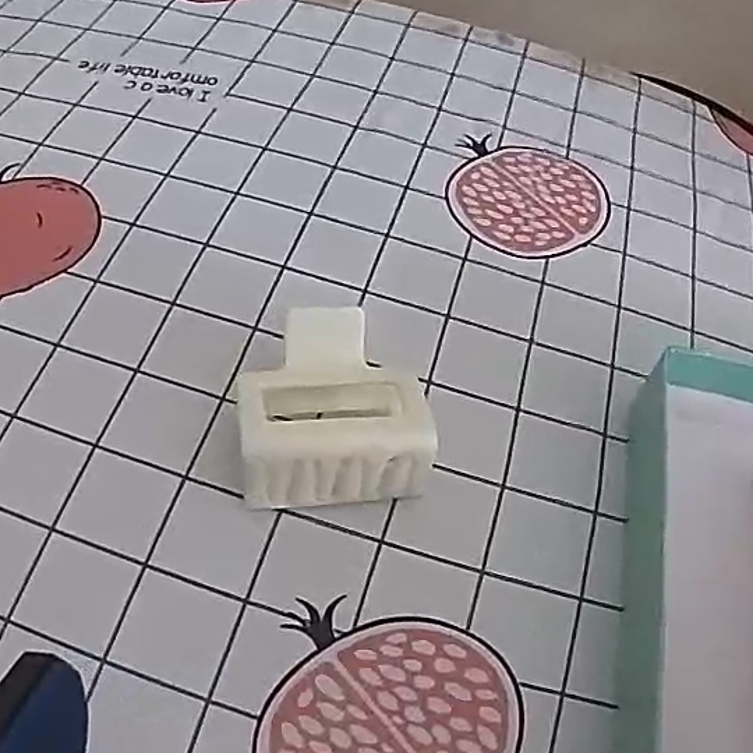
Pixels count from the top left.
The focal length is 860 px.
1. Does the white clip have a width larger than 2 cm? Return a boolean.
true
